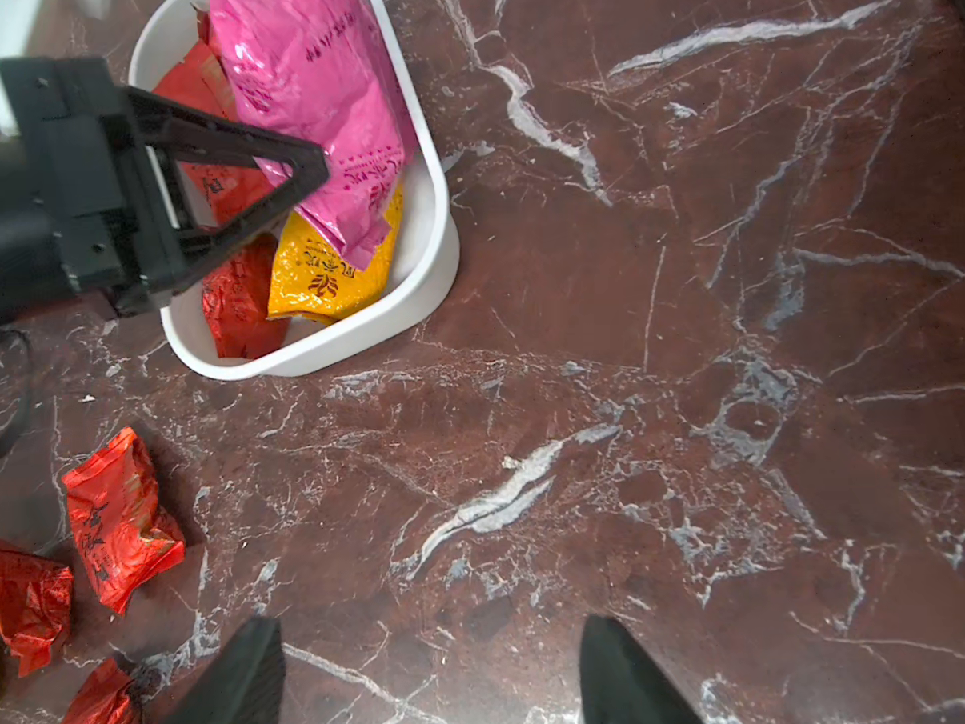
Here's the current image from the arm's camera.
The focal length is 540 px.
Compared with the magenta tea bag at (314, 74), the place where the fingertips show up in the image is lower.
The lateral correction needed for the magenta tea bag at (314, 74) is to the left.
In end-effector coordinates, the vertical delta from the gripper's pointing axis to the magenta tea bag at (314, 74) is 7.8cm up.
